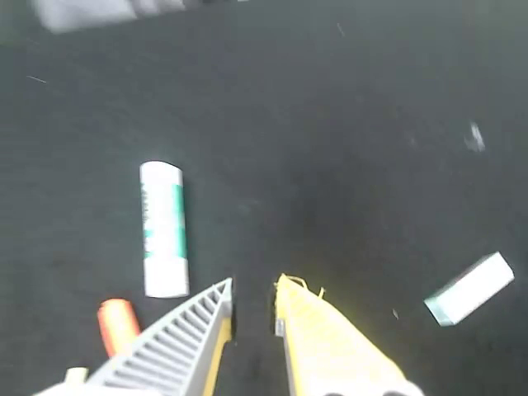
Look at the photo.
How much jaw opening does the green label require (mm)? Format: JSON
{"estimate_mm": 24}
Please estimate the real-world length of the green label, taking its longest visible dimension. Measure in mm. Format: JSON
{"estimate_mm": 79}
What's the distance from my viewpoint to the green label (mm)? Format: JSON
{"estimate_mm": 214}
